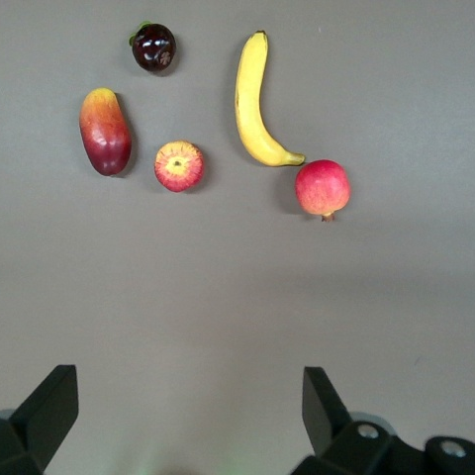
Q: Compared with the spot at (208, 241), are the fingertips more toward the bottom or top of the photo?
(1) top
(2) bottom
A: 2
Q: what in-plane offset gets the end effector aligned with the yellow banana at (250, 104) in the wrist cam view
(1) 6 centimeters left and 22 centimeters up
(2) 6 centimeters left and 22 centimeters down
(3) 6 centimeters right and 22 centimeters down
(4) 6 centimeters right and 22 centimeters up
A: 4
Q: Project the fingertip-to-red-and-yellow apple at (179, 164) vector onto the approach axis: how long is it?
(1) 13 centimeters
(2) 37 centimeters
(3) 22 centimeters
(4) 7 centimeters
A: 2
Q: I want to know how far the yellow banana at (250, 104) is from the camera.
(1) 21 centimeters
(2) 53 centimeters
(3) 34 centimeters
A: 2
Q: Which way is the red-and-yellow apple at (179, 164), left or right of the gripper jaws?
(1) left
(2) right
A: 1
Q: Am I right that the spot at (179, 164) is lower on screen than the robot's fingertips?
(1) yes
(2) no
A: 2
